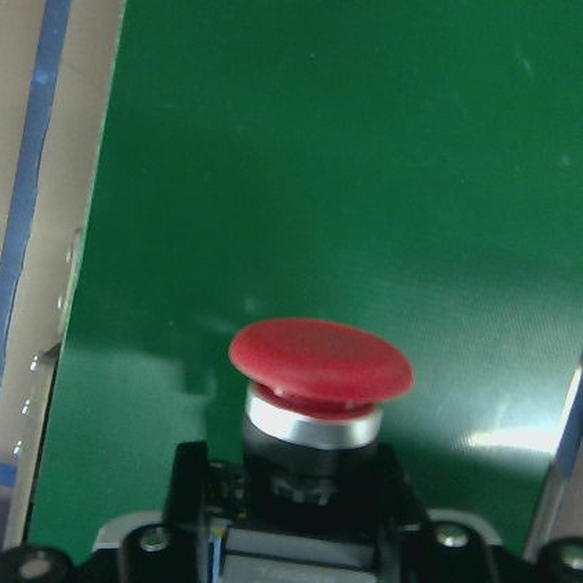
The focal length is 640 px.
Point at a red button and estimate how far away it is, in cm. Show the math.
Pixel: (329, 369)
Edge pixels: (229, 348), (409, 388)
Size in the image = √((409 − 229)² + (388 − 348)²) = 184 px
Real size ≈ 4.0 cm
Depth = focal length × real size / size in the image = 640 × 4.0 / 184 = 13.9 cm
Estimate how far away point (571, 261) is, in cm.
18.0
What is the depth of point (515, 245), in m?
0.180
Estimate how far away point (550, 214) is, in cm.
17.9
